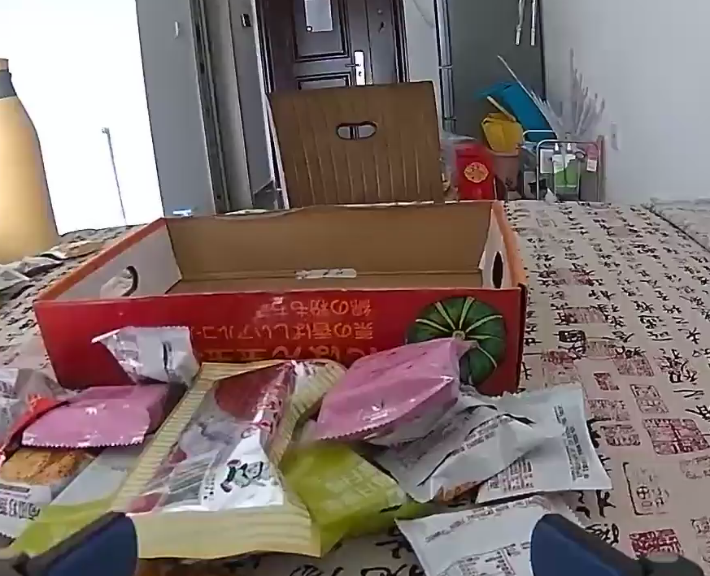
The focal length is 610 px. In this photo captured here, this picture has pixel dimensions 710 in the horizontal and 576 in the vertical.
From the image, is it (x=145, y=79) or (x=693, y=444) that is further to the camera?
(x=145, y=79)

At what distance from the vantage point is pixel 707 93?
1190mm

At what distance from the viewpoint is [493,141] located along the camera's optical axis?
8.906 ft

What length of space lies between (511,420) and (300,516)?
11.3 cm

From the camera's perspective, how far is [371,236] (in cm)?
55.8

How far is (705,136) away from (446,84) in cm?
205.0

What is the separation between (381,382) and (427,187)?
1.18 m

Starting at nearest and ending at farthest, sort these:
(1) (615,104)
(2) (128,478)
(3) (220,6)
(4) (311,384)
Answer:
(2) (128,478) < (4) (311,384) < (1) (615,104) < (3) (220,6)

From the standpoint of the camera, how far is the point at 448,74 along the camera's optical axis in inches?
121.59

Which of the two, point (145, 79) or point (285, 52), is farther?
point (285, 52)

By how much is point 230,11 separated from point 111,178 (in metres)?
1.82

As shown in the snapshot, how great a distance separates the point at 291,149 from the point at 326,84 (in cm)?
368.6

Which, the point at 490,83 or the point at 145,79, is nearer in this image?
the point at 145,79

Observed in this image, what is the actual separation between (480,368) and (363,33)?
4.77 metres

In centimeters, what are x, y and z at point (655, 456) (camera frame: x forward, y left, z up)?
(28.2, -15.9, -8.4)

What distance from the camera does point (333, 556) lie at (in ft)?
0.78

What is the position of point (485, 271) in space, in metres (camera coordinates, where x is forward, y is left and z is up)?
(0.519, -0.113, 0.015)

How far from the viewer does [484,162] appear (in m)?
2.08

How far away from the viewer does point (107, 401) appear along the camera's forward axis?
0.999 ft

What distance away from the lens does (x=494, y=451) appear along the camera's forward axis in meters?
0.26

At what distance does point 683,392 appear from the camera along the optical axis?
0.34 m

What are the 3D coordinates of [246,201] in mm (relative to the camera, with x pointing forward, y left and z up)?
(4342, 784, 636)

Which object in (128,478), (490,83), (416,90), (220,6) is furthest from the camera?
(220,6)
